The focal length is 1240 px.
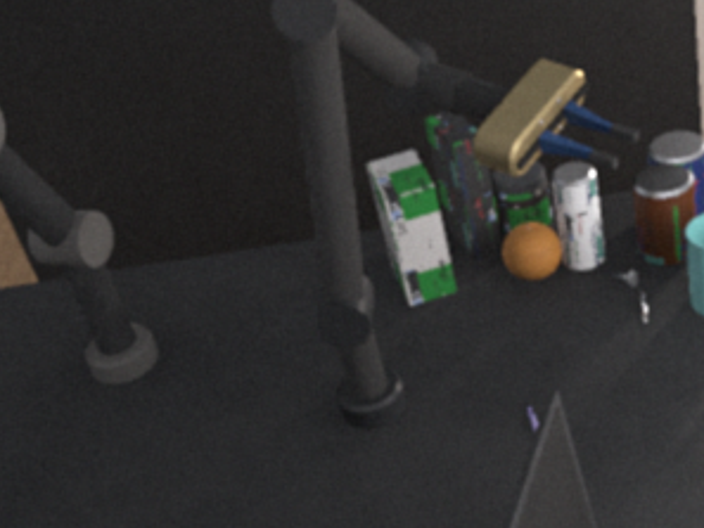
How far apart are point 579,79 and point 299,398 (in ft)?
1.652

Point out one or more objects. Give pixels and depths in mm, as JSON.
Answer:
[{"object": "box", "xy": [411, 226], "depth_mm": 1522}, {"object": "can", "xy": [664, 211], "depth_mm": 1483}]

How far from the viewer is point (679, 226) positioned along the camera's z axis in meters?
1.496

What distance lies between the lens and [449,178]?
1.607 metres

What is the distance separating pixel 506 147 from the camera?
4.041 ft

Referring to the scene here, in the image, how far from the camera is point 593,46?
6.225 feet

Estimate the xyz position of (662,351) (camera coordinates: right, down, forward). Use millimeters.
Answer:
(359, 101, 1408)

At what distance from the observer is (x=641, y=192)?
148.8cm

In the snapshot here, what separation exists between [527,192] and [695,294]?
10.49 inches

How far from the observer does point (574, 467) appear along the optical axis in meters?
1.106

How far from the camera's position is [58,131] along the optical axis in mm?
2037

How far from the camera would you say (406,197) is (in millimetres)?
1499

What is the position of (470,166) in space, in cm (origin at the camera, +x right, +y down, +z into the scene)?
(15.0, -12.2, 155.8)
